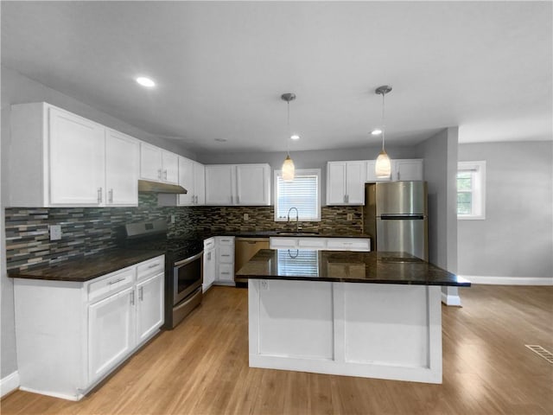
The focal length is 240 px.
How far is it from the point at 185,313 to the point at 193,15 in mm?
2927

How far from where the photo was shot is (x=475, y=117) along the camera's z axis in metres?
2.96

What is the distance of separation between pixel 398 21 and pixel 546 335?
3.54m

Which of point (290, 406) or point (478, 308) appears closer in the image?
point (290, 406)

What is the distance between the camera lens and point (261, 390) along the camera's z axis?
5.96 feet

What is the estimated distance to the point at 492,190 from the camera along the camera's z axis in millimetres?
4242

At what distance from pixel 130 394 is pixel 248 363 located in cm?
91

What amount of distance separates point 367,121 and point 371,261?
1828 millimetres

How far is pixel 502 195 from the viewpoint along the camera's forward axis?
4215 millimetres

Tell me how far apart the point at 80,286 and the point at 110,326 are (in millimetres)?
479

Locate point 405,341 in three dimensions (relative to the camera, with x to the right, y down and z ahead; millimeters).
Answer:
(1039, 1081, 1914)

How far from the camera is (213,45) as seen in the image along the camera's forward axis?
1.55m

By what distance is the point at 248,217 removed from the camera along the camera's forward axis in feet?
15.7

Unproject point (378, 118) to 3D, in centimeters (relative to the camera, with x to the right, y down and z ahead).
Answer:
(125, -109, 290)

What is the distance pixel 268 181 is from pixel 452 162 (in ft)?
9.38

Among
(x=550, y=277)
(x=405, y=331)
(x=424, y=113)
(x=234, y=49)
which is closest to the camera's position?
(x=234, y=49)

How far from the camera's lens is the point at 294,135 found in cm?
357

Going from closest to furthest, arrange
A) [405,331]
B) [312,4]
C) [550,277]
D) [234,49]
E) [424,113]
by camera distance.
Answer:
[312,4], [234,49], [405,331], [424,113], [550,277]

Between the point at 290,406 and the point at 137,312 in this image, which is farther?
the point at 137,312

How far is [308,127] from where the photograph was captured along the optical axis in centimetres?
324

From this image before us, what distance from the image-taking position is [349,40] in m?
1.50

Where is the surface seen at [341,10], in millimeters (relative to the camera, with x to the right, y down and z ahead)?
(349, -1051, 1272)
